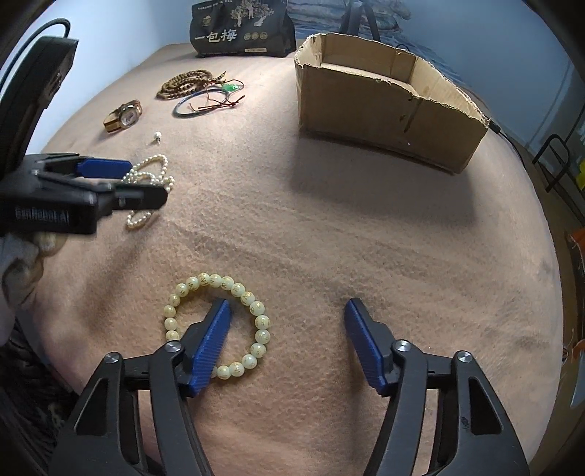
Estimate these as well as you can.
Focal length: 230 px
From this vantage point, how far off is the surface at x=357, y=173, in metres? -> 0.162
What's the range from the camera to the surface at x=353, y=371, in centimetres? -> 10.1
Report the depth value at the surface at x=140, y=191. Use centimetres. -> 12.0
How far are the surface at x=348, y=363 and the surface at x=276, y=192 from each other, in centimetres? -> 11.6
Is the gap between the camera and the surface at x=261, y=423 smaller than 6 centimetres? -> no
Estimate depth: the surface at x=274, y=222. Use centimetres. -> 14.1
